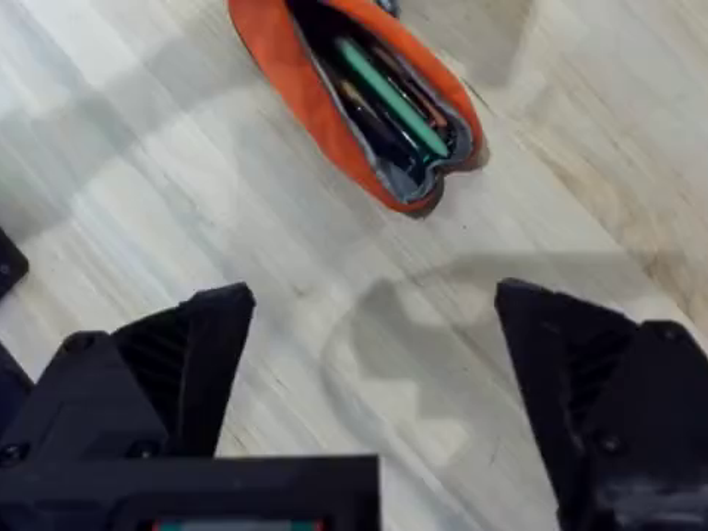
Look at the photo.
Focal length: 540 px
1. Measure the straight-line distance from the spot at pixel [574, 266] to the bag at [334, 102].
0.216 meters
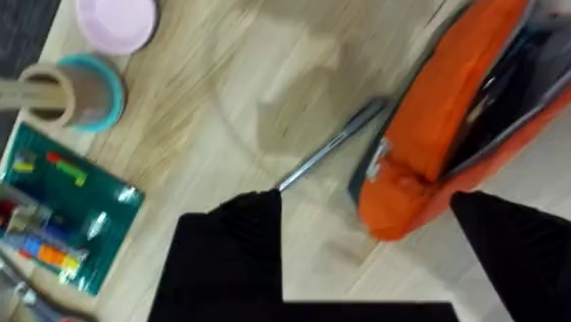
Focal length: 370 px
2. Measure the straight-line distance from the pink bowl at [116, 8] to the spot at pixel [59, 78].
0.090 meters
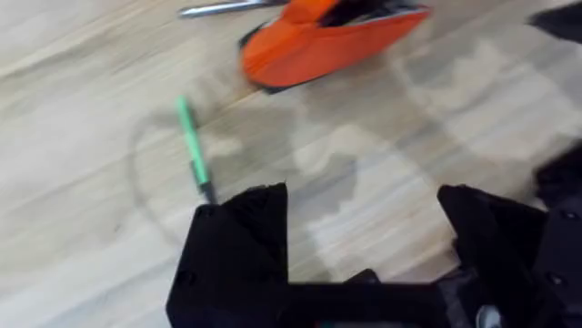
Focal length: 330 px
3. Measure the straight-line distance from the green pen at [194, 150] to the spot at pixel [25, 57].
0.210 meters
